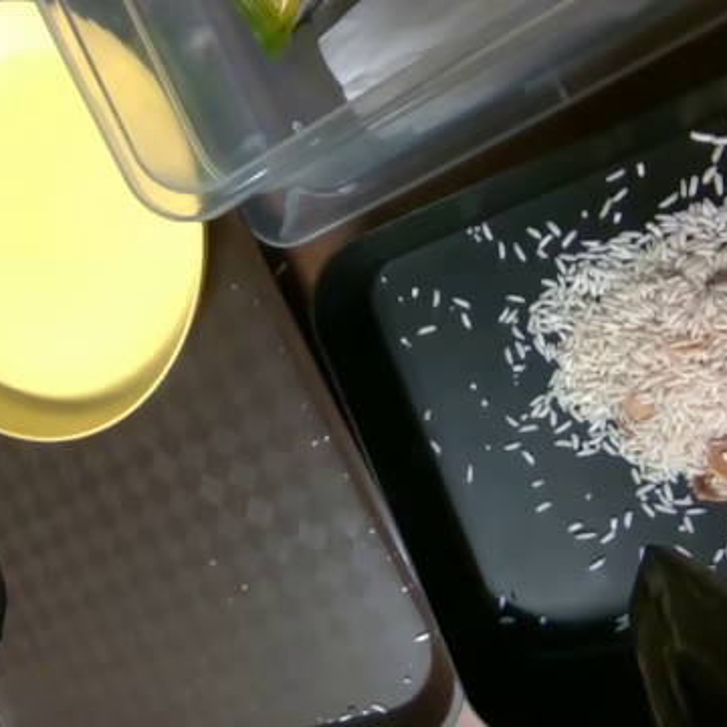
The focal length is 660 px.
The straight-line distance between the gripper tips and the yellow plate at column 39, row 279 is 25.4 centimeters.
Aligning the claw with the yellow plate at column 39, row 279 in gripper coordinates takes 12.7 centimeters to the left and 2.1 centimeters down.
